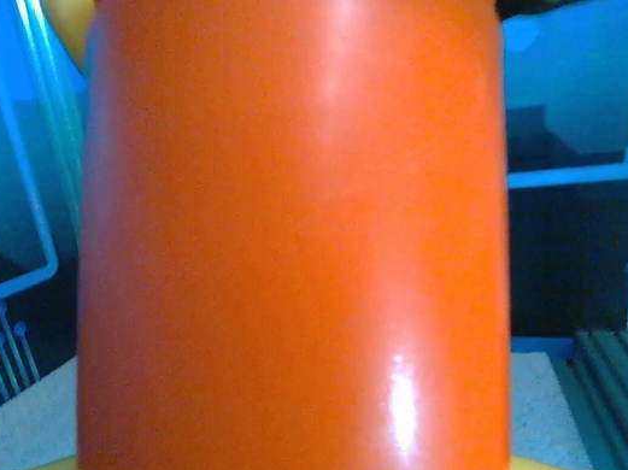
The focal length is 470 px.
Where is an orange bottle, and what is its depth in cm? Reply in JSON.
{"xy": [291, 289], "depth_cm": 4.6}
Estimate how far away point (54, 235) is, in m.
0.739
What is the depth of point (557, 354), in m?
0.598
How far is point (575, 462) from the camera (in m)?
0.397
